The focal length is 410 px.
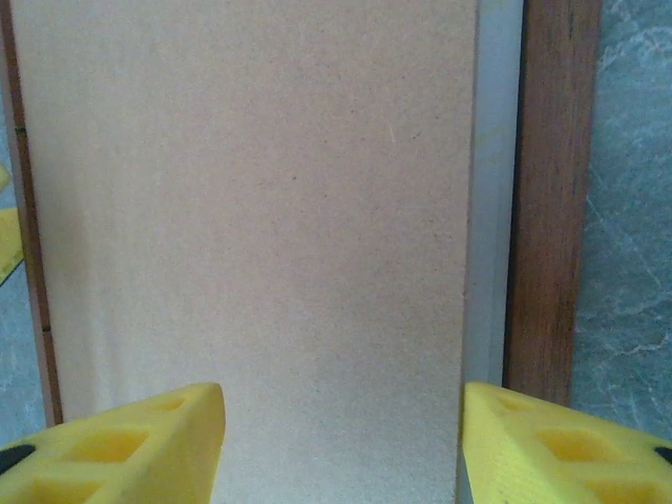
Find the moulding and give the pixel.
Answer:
[551, 200]

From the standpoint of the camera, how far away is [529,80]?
0.371 feet

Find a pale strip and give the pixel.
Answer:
(491,210)

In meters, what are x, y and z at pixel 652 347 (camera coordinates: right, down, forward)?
(0.082, 0.026, 0.107)

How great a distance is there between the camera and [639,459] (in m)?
0.060

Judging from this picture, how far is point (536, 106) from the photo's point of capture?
113 mm

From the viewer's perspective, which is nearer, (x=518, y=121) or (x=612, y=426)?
(x=612, y=426)

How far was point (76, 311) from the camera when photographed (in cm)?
27.6

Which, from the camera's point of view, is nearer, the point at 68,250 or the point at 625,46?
the point at 625,46

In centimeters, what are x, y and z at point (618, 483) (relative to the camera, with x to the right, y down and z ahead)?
(3.9, 3.3, 5.8)

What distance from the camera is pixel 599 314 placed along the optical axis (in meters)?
0.112

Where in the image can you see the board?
[252, 210]

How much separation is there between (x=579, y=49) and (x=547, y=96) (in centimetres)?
1.3

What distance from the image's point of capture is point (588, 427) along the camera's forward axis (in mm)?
70

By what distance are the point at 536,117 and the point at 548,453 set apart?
0.088 metres

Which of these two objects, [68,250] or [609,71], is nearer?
[609,71]

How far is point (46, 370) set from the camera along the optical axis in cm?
30.7

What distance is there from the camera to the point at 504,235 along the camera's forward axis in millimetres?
120

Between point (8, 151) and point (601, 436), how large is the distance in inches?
15.53

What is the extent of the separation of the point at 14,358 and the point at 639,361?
0.463 m
